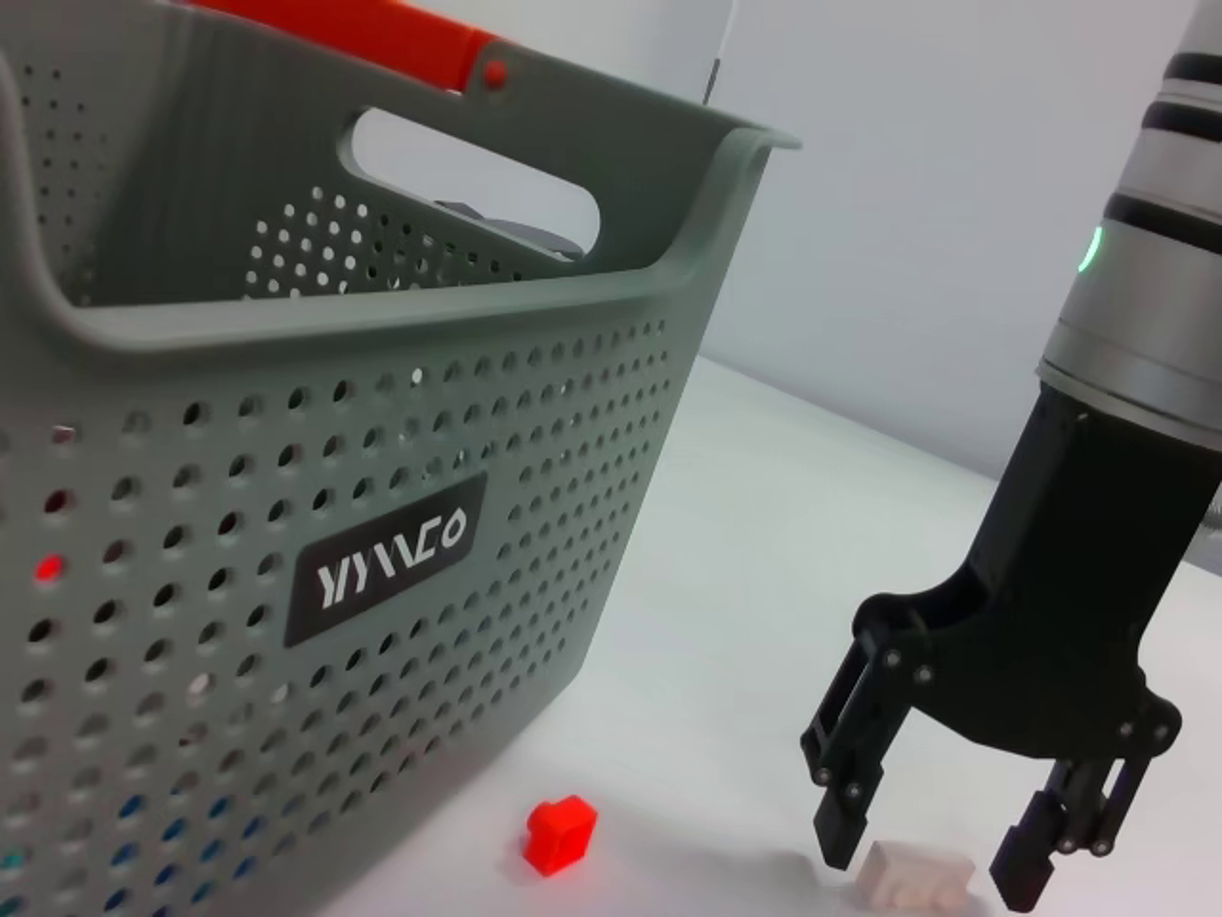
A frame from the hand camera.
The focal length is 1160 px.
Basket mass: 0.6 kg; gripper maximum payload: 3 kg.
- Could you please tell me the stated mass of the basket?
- The stated mass of the basket is 0.6 kg.
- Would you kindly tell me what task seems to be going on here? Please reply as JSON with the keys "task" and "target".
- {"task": "picking up a small block with a gripper", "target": "pale block"}
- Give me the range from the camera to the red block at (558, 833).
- About 311 millimetres.
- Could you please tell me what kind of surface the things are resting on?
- They are resting on a smooth, white surface.
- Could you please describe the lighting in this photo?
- Bright, with slightly washed-out whites
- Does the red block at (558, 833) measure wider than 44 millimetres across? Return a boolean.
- False
